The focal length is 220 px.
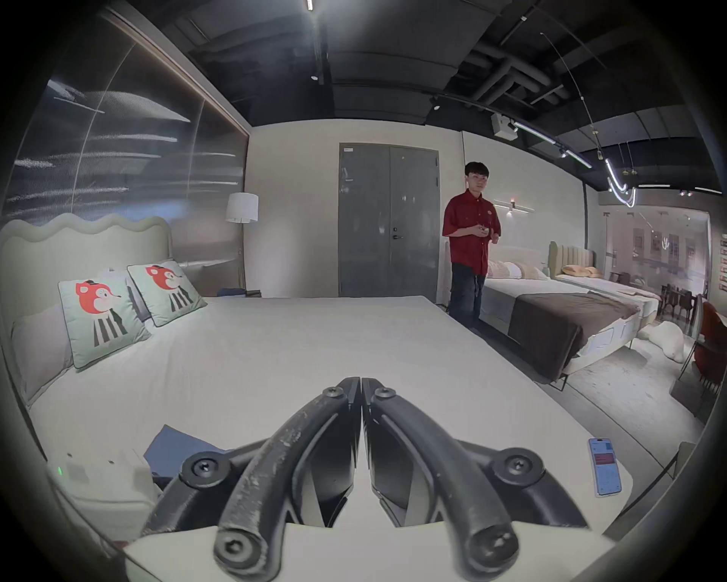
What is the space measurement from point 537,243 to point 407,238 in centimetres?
248.3

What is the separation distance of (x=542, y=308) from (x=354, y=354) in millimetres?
1399

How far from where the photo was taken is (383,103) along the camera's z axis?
6.876ft

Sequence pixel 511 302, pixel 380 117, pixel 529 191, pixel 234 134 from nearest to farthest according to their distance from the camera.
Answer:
1. pixel 511 302
2. pixel 234 134
3. pixel 380 117
4. pixel 529 191

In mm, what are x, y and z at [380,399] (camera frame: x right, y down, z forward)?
(7, 45, 83)

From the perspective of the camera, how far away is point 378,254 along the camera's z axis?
2915 mm

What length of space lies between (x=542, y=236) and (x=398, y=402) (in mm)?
4423

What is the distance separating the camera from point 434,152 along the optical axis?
8.631ft

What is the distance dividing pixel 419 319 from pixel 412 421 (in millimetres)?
942

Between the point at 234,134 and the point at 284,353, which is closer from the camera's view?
the point at 284,353

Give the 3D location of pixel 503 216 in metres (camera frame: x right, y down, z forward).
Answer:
(2.236, -1.200, 2.849)

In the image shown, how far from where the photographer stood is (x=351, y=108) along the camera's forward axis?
2.242 meters

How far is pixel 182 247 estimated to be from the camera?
1.475 metres

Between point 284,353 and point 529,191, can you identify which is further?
point 529,191

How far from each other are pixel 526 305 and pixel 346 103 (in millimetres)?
3071

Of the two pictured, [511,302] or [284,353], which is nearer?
[284,353]

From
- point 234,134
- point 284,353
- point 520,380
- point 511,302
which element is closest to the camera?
point 520,380

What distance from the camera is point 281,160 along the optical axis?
2.538 m

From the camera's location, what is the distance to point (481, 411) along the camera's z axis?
1.255ft

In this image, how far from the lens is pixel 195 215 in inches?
64.20

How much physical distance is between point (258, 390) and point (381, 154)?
3094mm

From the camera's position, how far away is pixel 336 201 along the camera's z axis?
8.925 feet

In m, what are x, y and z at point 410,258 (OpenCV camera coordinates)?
(0.659, -0.457, 2.954)
